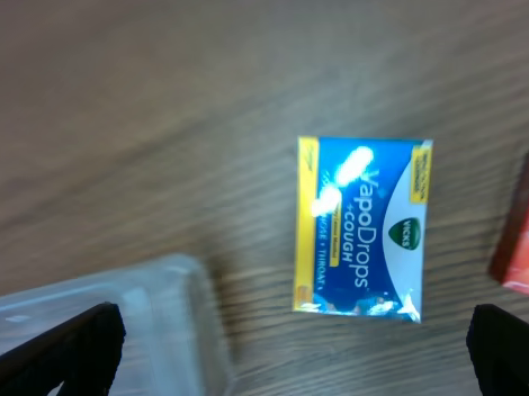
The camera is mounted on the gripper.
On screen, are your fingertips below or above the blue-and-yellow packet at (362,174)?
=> below
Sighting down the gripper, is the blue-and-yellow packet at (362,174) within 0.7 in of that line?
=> nope
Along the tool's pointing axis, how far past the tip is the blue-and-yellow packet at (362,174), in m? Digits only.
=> 0.136
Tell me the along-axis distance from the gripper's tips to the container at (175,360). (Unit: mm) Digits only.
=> 130
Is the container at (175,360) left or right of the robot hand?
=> left
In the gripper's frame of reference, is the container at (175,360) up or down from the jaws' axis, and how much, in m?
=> 0.165 down
